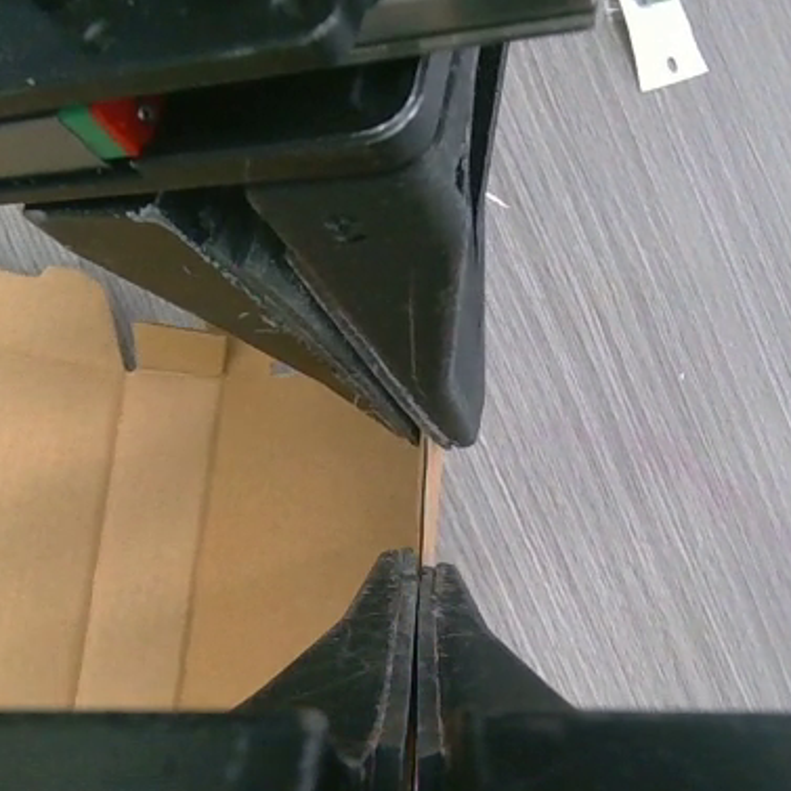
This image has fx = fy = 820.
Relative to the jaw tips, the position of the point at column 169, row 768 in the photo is lower.
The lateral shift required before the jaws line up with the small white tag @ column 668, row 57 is 4.2 inches to the right.
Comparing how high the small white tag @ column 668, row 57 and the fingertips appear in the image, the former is higher.
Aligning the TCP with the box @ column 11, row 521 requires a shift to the left.
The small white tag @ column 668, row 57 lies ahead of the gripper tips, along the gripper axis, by 11.6 inches.
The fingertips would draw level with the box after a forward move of 1.5 inches.
